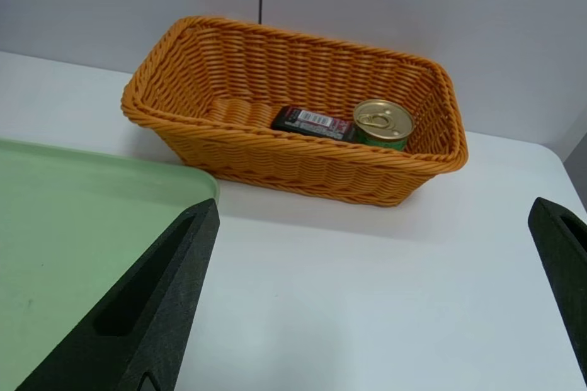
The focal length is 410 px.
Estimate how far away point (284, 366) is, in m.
0.294
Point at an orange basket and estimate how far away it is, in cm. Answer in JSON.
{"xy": [225, 70], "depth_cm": 46.0}
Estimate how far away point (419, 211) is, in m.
0.421
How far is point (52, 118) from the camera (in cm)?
42.3
